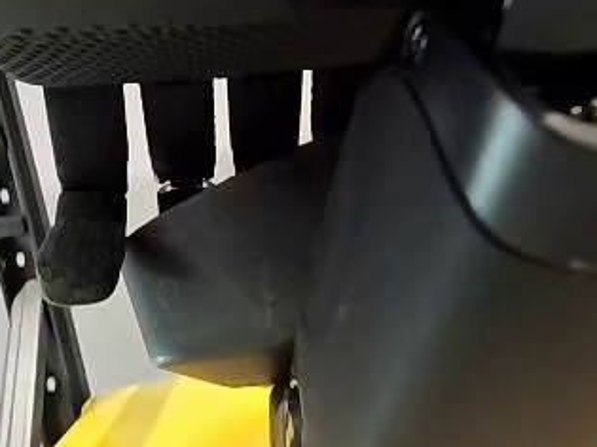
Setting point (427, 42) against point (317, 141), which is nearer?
point (427, 42)

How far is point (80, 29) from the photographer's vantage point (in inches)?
2.43

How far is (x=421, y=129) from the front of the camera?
0.063 metres

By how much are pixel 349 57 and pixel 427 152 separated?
0.023 m

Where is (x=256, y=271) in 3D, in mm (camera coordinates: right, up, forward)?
(-8, -8, 103)

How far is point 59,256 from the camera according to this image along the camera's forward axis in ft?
0.373

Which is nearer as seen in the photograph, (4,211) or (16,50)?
(16,50)

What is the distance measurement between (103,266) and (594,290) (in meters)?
0.086

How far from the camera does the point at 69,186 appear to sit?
128mm

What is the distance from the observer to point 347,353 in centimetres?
8.1

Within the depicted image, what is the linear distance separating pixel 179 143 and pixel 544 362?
94 millimetres

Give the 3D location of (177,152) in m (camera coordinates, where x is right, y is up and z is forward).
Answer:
(-0.030, 0.017, 0.137)

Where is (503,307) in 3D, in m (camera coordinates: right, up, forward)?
(0.021, -0.009, 0.065)

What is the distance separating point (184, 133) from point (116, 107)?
0.060 feet

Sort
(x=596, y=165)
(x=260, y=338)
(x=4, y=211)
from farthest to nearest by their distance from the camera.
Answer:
(x=4, y=211) > (x=260, y=338) > (x=596, y=165)

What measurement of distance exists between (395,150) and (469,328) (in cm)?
2.1

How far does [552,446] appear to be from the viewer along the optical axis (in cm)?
7.6

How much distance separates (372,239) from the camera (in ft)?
0.237

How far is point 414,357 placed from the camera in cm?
7.1

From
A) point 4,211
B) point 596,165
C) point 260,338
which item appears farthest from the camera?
point 4,211

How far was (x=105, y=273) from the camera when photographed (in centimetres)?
11.4

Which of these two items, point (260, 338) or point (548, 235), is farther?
point (260, 338)
